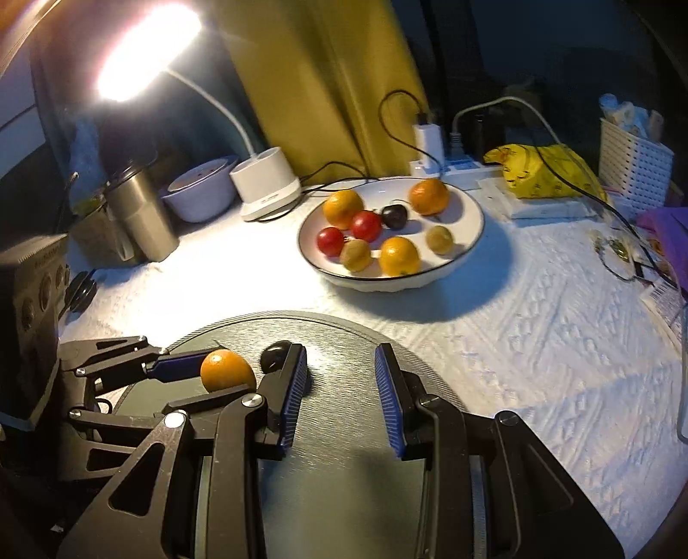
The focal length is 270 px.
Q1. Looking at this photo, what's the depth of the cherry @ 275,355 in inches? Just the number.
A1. 6.4

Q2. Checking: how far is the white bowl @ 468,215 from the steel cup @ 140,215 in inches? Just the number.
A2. 16.9

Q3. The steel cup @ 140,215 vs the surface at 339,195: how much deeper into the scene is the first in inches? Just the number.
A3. 1.6

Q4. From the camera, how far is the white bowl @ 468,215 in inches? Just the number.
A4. 9.1

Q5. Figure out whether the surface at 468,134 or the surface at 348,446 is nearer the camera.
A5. surface at 348,446

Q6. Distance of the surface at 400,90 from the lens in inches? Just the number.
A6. 10.8

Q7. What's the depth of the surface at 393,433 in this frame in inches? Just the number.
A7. 2.9

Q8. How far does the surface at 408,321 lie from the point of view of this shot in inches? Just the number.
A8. 7.3

